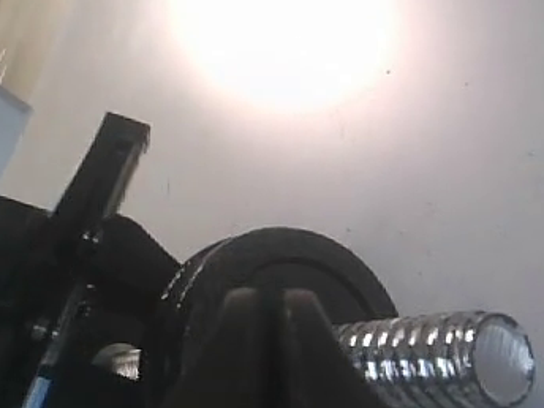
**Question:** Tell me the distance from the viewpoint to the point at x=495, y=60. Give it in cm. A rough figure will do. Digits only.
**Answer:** 27

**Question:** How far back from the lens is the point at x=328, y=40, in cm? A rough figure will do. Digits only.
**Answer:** 37

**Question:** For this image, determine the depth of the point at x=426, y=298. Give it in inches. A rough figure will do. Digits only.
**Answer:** 10

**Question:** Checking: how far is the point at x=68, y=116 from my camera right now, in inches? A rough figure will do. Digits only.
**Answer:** 29

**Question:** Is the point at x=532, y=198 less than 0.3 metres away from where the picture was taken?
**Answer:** yes

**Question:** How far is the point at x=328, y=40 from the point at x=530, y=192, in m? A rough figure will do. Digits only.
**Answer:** 0.16

